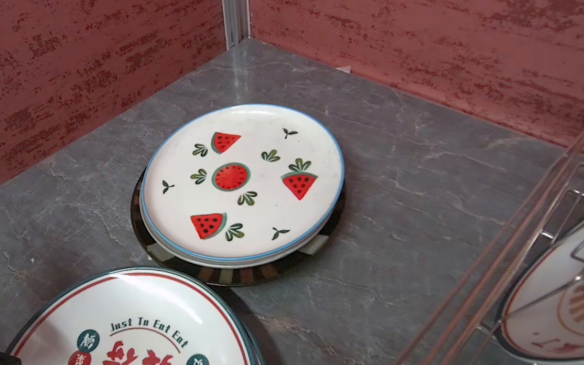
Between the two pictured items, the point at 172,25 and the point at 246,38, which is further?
the point at 246,38

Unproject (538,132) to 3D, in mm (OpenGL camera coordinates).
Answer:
(264, 46, -481)

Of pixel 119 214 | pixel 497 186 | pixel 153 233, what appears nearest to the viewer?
pixel 153 233

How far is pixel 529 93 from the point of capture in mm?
483

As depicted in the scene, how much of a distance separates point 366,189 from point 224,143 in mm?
164

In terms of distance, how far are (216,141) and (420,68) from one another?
11.75 inches

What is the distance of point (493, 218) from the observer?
0.387 meters

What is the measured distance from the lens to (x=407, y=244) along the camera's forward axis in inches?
14.25

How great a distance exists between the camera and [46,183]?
409 millimetres

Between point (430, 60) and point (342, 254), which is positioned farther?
point (430, 60)

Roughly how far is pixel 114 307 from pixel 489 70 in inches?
19.03

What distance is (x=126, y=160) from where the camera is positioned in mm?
441

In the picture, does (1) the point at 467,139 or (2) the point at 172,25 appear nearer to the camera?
(1) the point at 467,139

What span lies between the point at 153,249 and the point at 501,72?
1.426 ft

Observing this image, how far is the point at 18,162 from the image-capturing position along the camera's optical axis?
0.462 m

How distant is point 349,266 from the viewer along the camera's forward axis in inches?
13.43

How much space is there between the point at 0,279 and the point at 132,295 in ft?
0.574

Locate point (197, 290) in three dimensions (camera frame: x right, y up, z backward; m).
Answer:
(-0.079, -0.084, -0.279)

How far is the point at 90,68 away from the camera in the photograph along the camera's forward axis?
1.661ft

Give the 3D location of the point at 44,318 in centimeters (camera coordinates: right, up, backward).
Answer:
(-20.3, -10.4, -24.5)

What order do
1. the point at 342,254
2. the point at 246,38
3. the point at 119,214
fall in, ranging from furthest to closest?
the point at 246,38, the point at 119,214, the point at 342,254

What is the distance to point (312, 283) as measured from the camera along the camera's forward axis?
0.327 metres

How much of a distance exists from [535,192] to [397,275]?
0.558ft
